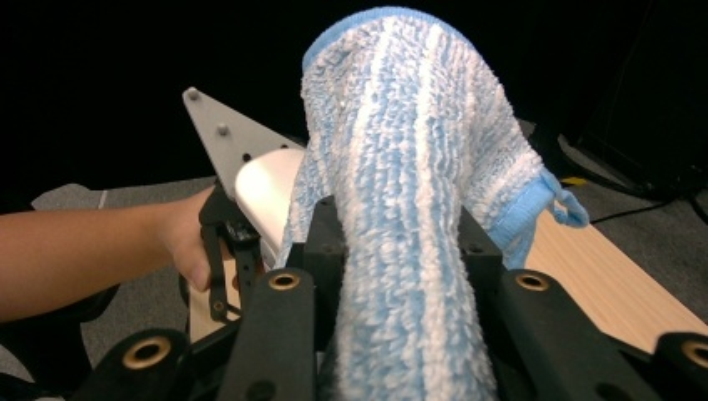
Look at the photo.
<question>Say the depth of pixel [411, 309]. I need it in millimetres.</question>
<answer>63 mm.</answer>
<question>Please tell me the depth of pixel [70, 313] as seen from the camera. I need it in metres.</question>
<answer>0.396 m.</answer>
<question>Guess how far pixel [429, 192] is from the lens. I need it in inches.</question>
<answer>3.1 in.</answer>
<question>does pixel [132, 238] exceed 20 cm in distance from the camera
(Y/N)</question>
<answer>Y.</answer>
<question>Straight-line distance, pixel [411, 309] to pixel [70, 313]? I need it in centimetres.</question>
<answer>47.5 cm.</answer>
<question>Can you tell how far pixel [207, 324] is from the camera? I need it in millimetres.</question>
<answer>433 mm.</answer>
